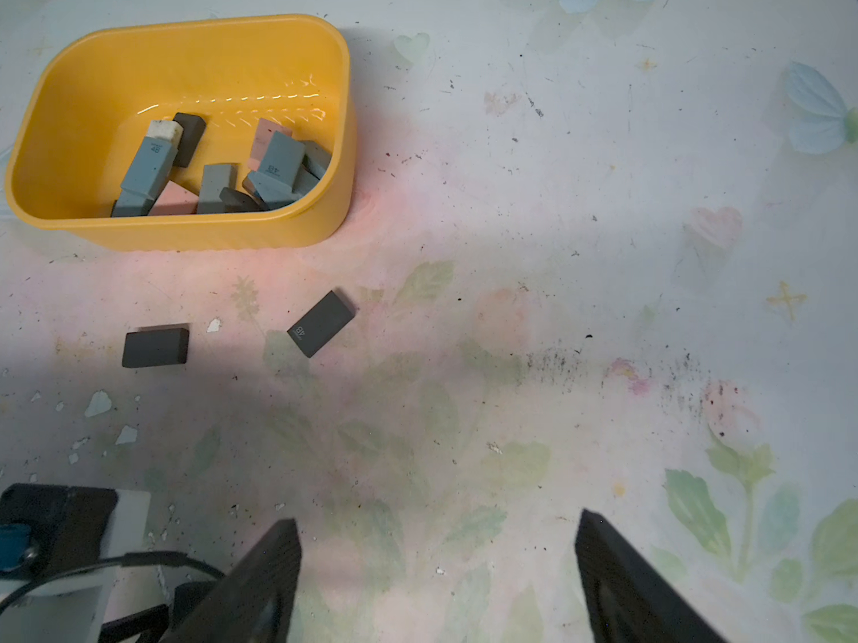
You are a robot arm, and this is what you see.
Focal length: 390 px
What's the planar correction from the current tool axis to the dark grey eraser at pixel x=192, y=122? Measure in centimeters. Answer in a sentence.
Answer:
To line the gripper up with the dark grey eraser at pixel x=192, y=122 in its own frame, it should move 21.1 cm left and 7.6 cm up.
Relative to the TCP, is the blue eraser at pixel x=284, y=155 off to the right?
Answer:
no
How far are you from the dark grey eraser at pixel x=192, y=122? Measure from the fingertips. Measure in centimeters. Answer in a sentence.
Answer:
The dark grey eraser at pixel x=192, y=122 lies roughly 38.3 cm from the fingertips.
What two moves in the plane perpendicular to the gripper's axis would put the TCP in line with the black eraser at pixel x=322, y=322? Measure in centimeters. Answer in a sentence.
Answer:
The in-plane displacement from the gripper axis to the black eraser at pixel x=322, y=322 amounts to 8.1 cm left and 4.8 cm down.
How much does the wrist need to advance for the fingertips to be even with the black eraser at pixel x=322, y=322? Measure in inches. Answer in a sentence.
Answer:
In the gripper's forward direction, the gap from the tips to the black eraser at pixel x=322, y=322 measures 7.5 in.
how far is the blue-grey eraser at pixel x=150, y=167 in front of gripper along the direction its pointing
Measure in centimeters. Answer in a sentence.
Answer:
The approach depth from the fingertips to the blue-grey eraser at pixel x=150, y=167 is about 26.0 cm.
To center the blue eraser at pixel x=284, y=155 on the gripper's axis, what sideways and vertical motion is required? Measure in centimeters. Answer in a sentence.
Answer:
The in-plane displacement from the gripper axis to the blue eraser at pixel x=284, y=155 amounts to 10.9 cm left and 5.7 cm up.
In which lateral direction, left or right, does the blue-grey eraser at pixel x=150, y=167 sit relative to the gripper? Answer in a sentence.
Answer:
In the photo, the blue-grey eraser at pixel x=150, y=167 is found to the left of the gripper.
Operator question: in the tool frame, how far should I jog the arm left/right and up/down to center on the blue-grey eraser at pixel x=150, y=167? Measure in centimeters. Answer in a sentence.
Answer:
The sideways and vertical offset from the gripper's axis to the blue-grey eraser at pixel x=150, y=167 is 22.5 cm left and 4.7 cm up.
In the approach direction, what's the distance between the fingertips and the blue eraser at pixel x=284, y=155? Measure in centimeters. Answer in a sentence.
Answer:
The blue eraser at pixel x=284, y=155 lies ahead of the gripper tips, along the gripper axis, by 24.0 cm.
